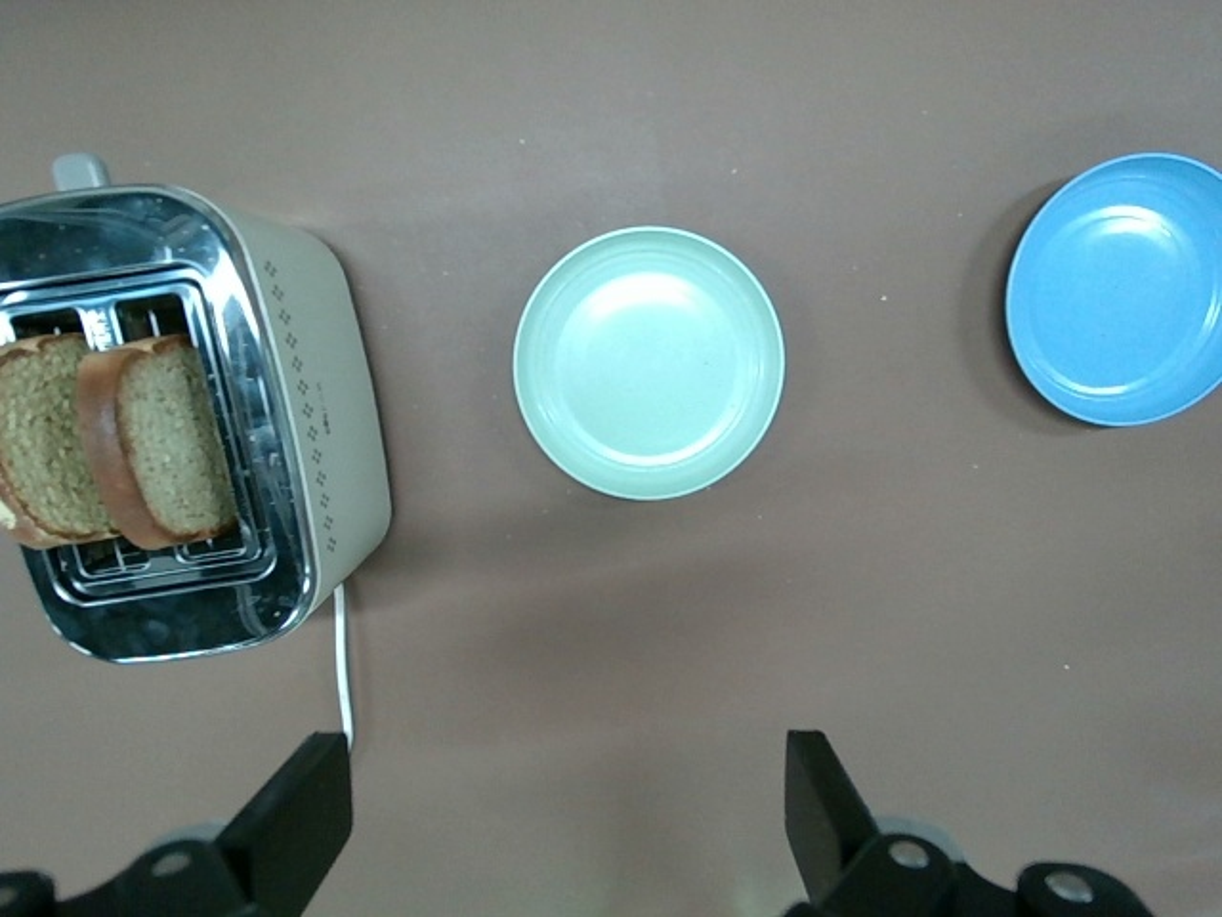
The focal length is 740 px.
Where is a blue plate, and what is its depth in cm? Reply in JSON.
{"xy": [1125, 287], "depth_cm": 55.6}
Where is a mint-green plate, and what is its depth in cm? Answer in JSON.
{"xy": [650, 365], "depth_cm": 55.9}
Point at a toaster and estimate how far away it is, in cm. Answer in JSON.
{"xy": [316, 411], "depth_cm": 42.7}
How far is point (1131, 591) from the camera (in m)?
0.610
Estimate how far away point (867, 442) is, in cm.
58.0
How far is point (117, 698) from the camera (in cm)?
59.7
